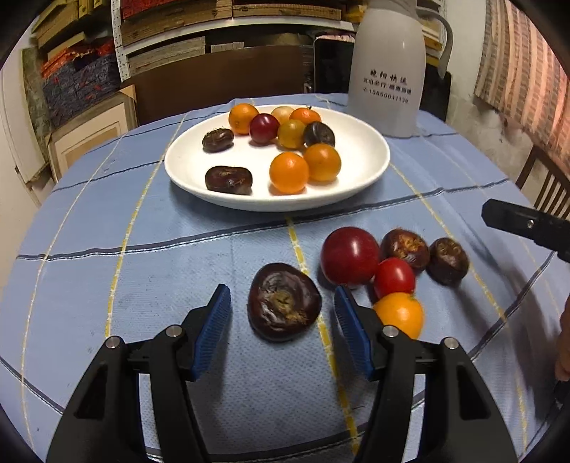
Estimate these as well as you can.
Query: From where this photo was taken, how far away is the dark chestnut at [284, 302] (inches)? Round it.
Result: Roughly 4 inches
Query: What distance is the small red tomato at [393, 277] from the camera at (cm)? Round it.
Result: Roughly 12 centimetres
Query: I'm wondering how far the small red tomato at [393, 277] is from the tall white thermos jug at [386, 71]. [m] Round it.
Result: Roughly 0.32 metres
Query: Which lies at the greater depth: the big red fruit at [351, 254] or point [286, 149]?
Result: Point [286, 149]
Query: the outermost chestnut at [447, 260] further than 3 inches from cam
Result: Yep
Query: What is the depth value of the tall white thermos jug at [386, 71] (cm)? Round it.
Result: Roughly 24 centimetres
